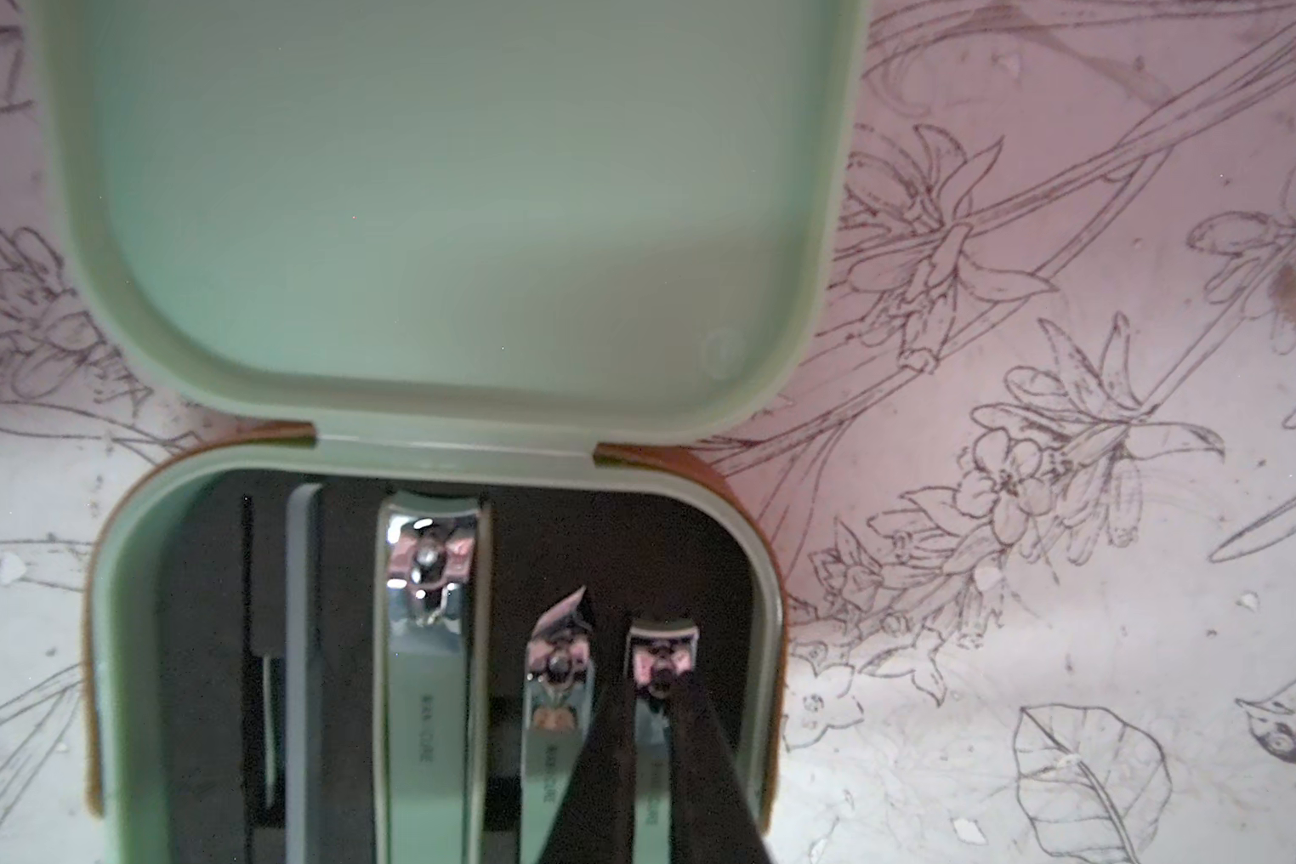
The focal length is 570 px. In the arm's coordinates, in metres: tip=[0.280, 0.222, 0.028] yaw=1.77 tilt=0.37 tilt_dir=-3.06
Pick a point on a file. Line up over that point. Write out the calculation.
File: at (304, 679)
Going straight down, the gripper lands at: (656, 708)
Error right in the picture ≈ -0.058 m
Error up in the picture ≈ 0.004 m
Picture right, in the arm's axes = (cos(yaw), sin(yaw)) = (cos(1.77), sin(1.77)) = (-0.198, 0.980)
Picture up, in the arm's axes = (-sin(yaw), cos(yaw)) = (-0.980, -0.198)
Move = error right · picture right + error up · picture up = -0.058 · (-0.198, 0.980) + 0.004 · (-0.980, -0.198) = (0.008, -0.058) m
Target = tip + move = (0.280, 0.222) + (0.008, -0.058) = (0.288, 0.164) m
Distance to move = √(0.008² + (-0.058)²) = 0.059 m
Already lined up (within 0.02 m)? 0.059 ≥ 0.02, so no
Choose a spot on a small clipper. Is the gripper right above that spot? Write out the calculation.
Small clipper: at (662, 659)
Going straight down, the gripper lands at: (656, 708)
Error right in the picture ≈ 0.001 m
Error up in the picture ≈ 0.007 m
Picture right, in the arm's axes = (cos(yaw), sin(yaw)) = (cos(1.77), sin(1.77)) = (-0.198, 0.980)
Picture up, in the arm's axes = (-sin(yaw), cos(yaw)) = (-0.980, -0.198)
Move = error right · picture right + error up · picture up = 0.001 · (-0.198, 0.980) + 0.007 · (-0.980, -0.198) = (-0.007, 0.000) m
Target = tip + move = (0.280, 0.222) + (-0.007, 0.000) = (0.273, 0.222) m
Distance to move = √((-0.007)² + 0.000²) = 0.007 m
Lined up (within 0.02 m)? 0.007 < 0.02, so yes
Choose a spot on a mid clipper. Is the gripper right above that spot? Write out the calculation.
Mid clipper: at (557, 679)
Going straight down, the gripper lands at: (656, 708)
Error right in the picture ≈ -0.017 m
Error up in the picture ≈ 0.002 m
Picture right, in the arm's axes = (cos(yaw), sin(yaw)) = (cos(1.77), sin(1.77)) = (-0.198, 0.980)
Picture up, in the arm's axes = (-sin(yaw), cos(yaw)) = (-0.980, -0.198)
Move = error right · picture right + error up · picture up = -0.017 · (-0.198, 0.980) + 0.002 · (-0.980, -0.198) = (0.001, -0.017) m
Target = tip + move = (0.280, 0.222) + (0.001, -0.017) = (0.281, 0.205) m
Distance to move = √(0.001² + (-0.017)²) = 0.017 m
Lined up (within 0.02 m)? 0.017 < 0.02, so yes
